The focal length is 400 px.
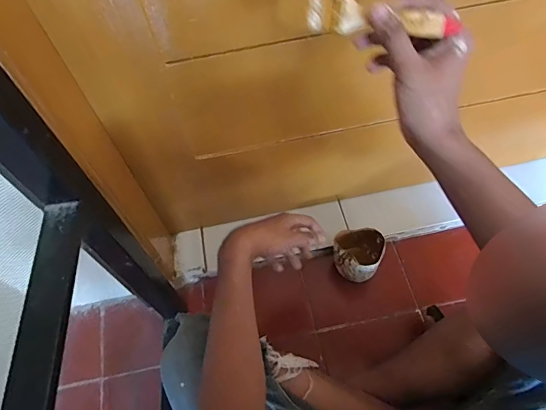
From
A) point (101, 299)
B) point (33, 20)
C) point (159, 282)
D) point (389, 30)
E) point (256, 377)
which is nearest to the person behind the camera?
point (389, 30)

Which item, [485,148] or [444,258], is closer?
[444,258]

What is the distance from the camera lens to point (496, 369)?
0.561 m

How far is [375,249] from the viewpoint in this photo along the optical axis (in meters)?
0.787

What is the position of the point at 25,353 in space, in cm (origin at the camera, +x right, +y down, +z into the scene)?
(-19.2, 11.5, 30.4)

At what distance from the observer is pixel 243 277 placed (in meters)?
0.485

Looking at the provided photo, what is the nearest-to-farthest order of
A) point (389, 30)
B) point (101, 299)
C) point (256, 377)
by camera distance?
point (389, 30), point (256, 377), point (101, 299)

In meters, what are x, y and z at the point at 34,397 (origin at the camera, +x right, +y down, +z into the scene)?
(-0.176, 0.143, 0.291)

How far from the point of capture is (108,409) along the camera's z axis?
2.327ft

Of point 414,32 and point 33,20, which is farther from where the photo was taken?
point 33,20

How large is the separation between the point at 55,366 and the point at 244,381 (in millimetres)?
217

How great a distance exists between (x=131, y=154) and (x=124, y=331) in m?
0.394

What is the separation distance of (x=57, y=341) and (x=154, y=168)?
390 mm

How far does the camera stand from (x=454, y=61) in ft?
1.115

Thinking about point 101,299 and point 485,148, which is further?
point 485,148

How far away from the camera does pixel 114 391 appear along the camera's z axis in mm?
721

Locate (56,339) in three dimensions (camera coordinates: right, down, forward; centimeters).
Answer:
(-17.2, 10.6, 31.1)

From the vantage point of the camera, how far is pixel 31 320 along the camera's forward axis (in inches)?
12.35

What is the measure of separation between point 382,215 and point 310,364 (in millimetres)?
395

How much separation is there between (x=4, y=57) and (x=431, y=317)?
70.1 cm

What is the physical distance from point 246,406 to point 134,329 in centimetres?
44.8

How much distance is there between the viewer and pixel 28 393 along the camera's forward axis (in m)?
0.292

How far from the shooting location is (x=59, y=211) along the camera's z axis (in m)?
0.363
